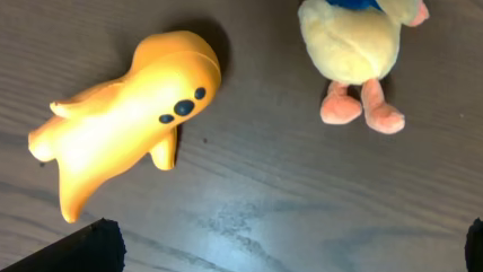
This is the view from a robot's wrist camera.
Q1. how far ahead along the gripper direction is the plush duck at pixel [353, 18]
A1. ~6.9 inches.

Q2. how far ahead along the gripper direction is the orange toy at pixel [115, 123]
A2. ~5.5 inches.

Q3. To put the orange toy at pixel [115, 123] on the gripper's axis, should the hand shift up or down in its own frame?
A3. Down.

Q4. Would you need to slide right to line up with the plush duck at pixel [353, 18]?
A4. Yes.

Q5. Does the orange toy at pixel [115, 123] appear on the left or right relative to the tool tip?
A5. Left.

